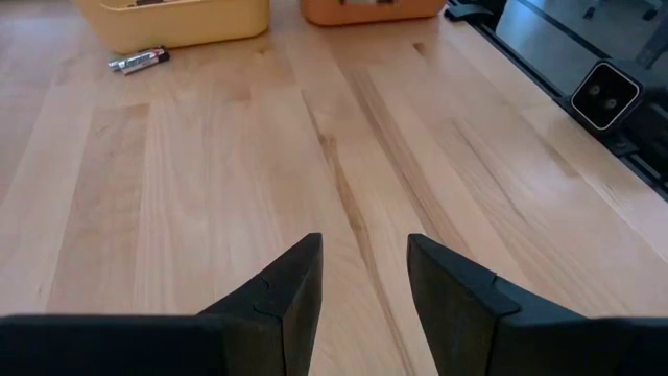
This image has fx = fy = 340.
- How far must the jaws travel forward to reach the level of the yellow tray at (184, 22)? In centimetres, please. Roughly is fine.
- 29 centimetres.
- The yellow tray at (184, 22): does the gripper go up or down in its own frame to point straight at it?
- Up.
